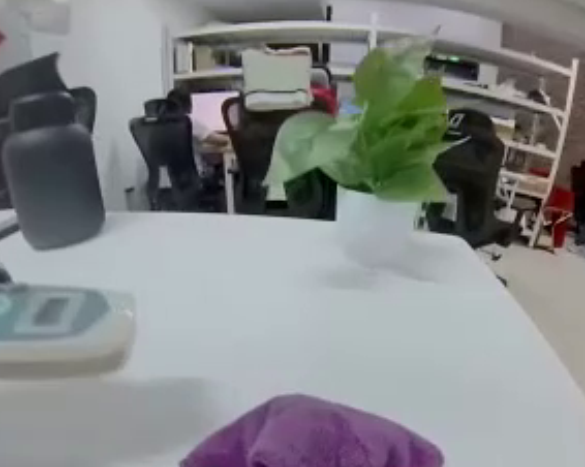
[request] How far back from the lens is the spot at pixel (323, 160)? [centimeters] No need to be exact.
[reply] The spot at pixel (323, 160) sits about 22 centimeters away.
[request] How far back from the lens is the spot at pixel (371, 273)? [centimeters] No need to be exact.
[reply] The spot at pixel (371, 273) sits about 33 centimeters away.
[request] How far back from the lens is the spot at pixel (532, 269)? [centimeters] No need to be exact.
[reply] The spot at pixel (532, 269) sits about 240 centimeters away.
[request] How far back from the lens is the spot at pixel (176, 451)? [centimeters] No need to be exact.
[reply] The spot at pixel (176, 451) sits about 13 centimeters away.
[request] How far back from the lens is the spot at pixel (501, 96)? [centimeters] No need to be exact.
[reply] The spot at pixel (501, 96) sits about 272 centimeters away.
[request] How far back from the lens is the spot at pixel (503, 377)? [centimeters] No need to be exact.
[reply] The spot at pixel (503, 377) sits about 18 centimeters away.
